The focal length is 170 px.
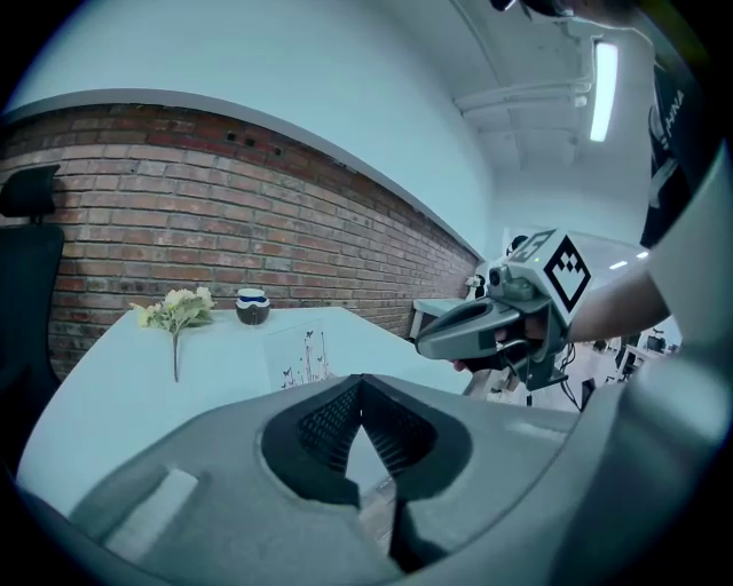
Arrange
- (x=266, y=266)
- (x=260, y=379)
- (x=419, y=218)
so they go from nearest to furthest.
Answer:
(x=260, y=379) → (x=266, y=266) → (x=419, y=218)

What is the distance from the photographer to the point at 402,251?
3.893 ft

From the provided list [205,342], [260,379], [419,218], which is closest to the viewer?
[260,379]

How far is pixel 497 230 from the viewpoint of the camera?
2.337 metres

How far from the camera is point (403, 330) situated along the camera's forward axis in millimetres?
1423

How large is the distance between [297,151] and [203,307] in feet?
2.272

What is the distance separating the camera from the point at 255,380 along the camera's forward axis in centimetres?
25.0

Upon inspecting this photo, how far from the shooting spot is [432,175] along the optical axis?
3.419 ft

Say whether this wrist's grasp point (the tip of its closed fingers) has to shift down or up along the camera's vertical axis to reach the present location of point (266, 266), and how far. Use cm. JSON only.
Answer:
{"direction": "up", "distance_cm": 15.4}

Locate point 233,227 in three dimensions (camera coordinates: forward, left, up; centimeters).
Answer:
(52.8, 48.1, 23.5)

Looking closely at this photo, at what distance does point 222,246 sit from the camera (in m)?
0.520

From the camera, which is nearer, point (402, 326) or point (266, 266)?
point (266, 266)

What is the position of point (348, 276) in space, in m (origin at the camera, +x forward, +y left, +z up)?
(0.929, 0.081, 0.078)

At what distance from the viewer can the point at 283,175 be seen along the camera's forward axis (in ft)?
1.943

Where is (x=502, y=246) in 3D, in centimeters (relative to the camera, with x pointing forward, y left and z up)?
(233.2, -224.9, 72.0)

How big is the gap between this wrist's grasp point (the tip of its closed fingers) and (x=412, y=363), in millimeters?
349

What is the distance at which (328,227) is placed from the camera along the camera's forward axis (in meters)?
0.783

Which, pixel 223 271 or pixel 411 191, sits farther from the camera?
pixel 411 191

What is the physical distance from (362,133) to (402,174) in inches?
12.71

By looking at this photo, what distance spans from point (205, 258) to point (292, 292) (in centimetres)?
37.7

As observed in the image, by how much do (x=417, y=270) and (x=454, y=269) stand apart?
0.827 metres

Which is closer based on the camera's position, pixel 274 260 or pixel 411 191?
pixel 274 260

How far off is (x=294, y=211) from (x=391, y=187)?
0.549 m

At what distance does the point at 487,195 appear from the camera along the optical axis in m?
2.003

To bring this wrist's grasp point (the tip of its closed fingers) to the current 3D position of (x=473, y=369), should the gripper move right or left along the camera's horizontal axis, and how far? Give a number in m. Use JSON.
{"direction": "right", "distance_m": 0.130}

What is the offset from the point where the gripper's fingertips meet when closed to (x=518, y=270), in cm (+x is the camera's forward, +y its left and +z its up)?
(3.8, -15.6, 7.5)

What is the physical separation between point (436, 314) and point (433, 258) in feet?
1.747
